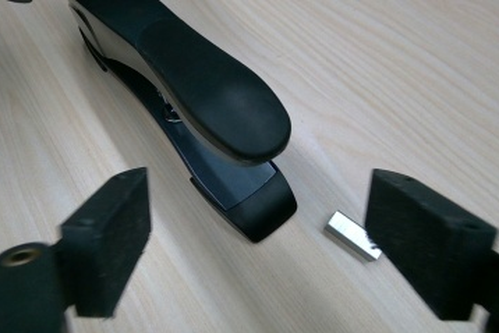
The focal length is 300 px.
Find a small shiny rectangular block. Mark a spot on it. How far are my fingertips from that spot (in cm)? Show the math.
Where the fingertips would meet: at (254, 190), depth ≈ 11.2 cm
Small shiny rectangular block: at (353, 234), depth ≈ 18.2 cm
Ahead = object depth - fingertip depth = 18.2 - 11.2 = 7.0 cm
Right of the fingertips ≈ 6.5 cm
Down from the fingertips ≈ 3.2 cm
Total distance = √(ahead² + right² + down²) = √(7.0² + 6.5² + 3.2²) = 10.1 cm
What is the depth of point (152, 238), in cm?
19.9
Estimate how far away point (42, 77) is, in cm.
26.0
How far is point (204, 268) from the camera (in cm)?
18.9
